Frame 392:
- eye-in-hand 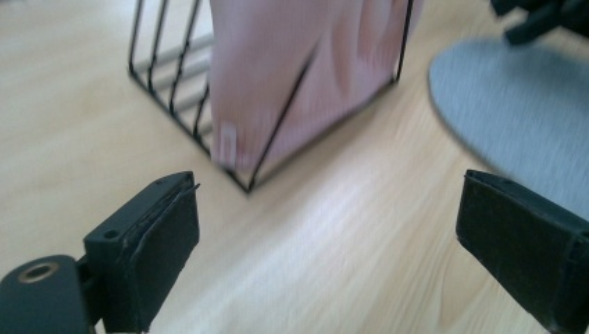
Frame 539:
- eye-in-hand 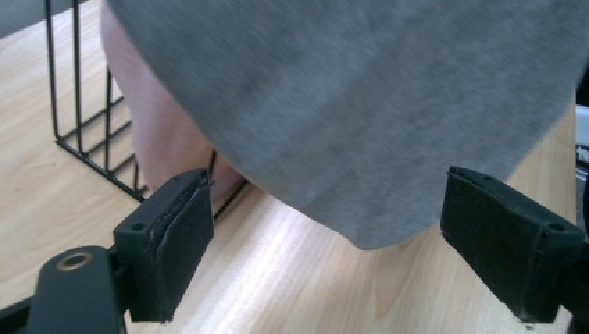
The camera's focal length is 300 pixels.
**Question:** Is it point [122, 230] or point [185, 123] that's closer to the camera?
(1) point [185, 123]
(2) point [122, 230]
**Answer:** (2)

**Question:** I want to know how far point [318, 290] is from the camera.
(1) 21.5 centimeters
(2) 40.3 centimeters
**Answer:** (1)

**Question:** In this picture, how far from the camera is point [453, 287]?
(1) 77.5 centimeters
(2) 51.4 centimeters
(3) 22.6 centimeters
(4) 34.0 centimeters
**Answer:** (3)

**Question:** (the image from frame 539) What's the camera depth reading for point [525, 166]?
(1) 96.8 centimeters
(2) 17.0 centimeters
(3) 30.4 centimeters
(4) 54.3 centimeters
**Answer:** (3)

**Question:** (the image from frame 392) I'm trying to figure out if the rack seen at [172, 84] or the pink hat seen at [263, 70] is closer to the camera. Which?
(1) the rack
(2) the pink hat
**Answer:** (2)

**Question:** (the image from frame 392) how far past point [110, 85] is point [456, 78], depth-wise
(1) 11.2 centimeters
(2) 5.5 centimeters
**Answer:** (2)

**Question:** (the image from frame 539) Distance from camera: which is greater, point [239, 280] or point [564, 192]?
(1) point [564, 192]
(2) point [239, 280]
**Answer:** (1)

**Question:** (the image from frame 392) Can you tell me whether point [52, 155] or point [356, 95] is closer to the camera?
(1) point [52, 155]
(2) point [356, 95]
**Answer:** (1)

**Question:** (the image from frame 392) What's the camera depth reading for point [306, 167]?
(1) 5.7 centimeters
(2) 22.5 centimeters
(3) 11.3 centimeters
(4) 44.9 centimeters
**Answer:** (2)

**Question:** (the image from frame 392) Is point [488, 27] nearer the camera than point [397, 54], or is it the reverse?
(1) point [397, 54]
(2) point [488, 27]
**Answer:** (1)

